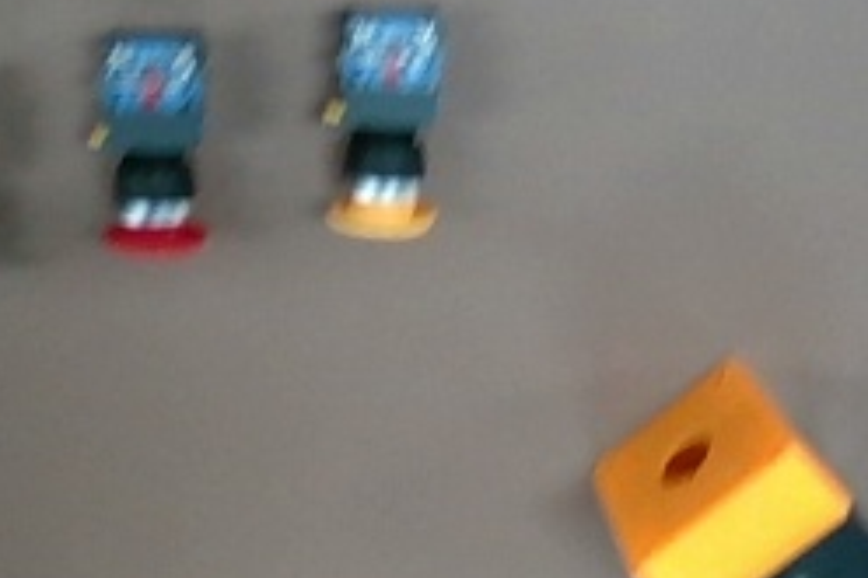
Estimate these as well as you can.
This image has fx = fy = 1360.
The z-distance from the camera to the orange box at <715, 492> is 47 centimeters.
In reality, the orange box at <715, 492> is 8 centimeters wide.
